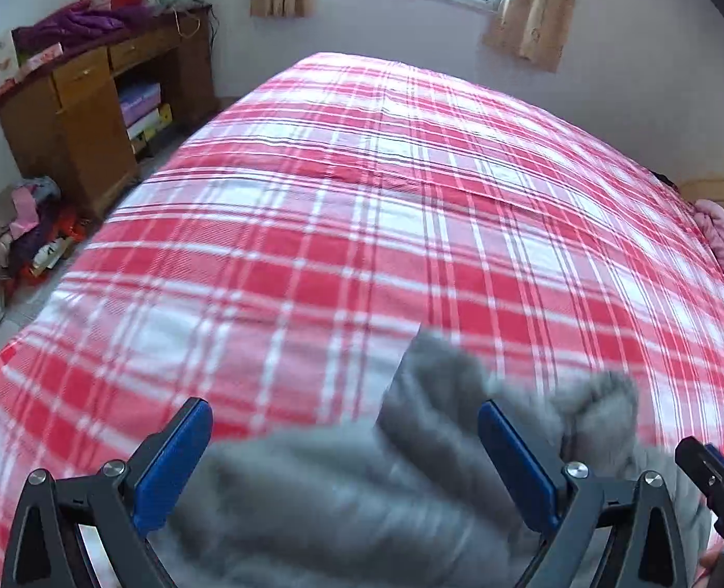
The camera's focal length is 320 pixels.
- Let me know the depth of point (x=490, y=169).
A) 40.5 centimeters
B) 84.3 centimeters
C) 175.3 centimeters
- A) 40.5 centimeters
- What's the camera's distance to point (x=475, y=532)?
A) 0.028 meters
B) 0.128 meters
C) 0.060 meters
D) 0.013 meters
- B) 0.128 meters
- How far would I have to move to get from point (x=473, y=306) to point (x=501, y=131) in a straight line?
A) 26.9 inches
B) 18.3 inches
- B) 18.3 inches
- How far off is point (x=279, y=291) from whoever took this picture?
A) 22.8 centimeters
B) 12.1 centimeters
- A) 22.8 centimeters
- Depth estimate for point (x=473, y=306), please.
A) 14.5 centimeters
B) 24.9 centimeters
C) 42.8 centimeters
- B) 24.9 centimeters
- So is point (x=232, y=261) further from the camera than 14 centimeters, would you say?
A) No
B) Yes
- B) Yes
